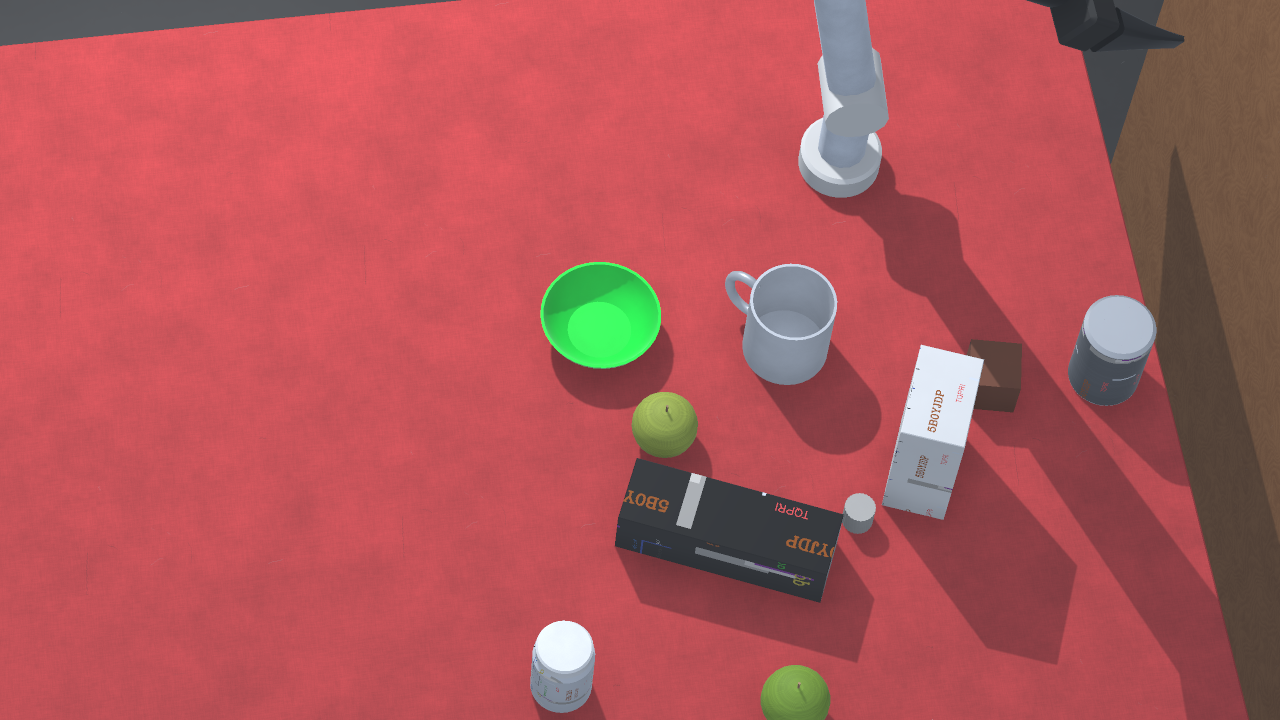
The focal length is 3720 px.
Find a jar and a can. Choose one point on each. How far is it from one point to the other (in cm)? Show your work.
Jar: at (562, 667), depth ≈ 356.7 cm
Can: at (1111, 350), depth ≈ 375.2 cm
Difference in the image plane ≈ 62.8 cm
Depth difference = 375.2 - 356.7 = 18.5 cm
Distance = √(difference in the image plane² + depth difference²) = √(62.8² + 18.5²) = 65.5 cm
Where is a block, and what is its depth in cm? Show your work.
Position in the image: (997, 374)
Opposite edges: (990, 410), (996, 341)
Apparent size = √((996 - 990)² + (410 - 341)²) = 69 px
True size ≈ 7.1 cm
Distance = focal length · true size / apparent size = 3720 · 7.1 / 69 = 382.8 cm
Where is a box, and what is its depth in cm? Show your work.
Position in the image: (933, 432)
Opposite edges: (900, 424), (965, 440)
Apparent size = √((965 - 900)² + (440 - 424)²) = 67 px
True size ≈ 6.5 cm
Distance = focal length · true size / apparent size = 3720 · 6.5 / 67 = 360.9 cm
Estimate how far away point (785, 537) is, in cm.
368.1
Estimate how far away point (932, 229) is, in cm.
393.5
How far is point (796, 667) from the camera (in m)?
3.630
